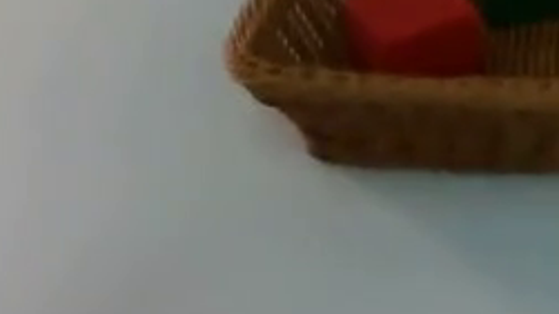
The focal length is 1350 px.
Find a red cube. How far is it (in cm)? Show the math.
Location: (413, 25)
Opposite edges: (344, 22), (482, 22)
Span in the image = 482 − 344 = 138 px
Physical span ≈ 6.5 cm
Distance = focal length × physical span ÷ span in the image = 1350 × 6.5 ÷ 138 = 63.6 cm
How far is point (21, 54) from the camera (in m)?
0.741
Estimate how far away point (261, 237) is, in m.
0.613
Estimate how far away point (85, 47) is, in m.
0.741
